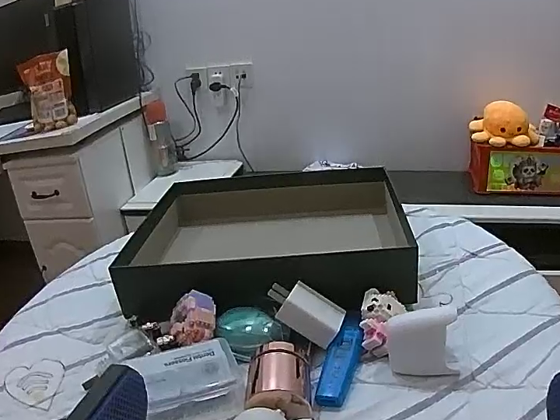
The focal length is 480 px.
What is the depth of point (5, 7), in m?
1.32
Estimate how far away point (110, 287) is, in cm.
48.0
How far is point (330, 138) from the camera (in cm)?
162.6
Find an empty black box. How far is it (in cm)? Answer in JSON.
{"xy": [275, 231], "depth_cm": 58.0}
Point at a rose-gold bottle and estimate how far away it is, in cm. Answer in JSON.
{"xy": [278, 376], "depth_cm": 31.4}
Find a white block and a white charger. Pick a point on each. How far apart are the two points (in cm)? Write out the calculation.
White block: pixel (417, 340), depth ≈ 34.7 cm
White charger: pixel (310, 310), depth ≈ 38.0 cm
Difference in the image plane ≈ 8.2 cm
Depth difference = 38.0 - 34.7 = 3.3 cm
Straight-line distance = √(difference in the image plane² + depth difference²) = √(8.2² + 3.3²) = 8.8 cm
